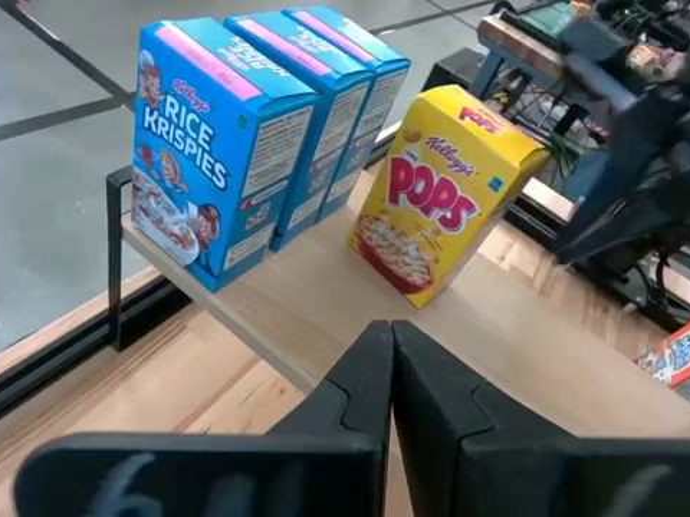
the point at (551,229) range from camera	71.7 cm
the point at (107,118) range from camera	189.2 cm
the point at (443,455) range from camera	6.6 cm
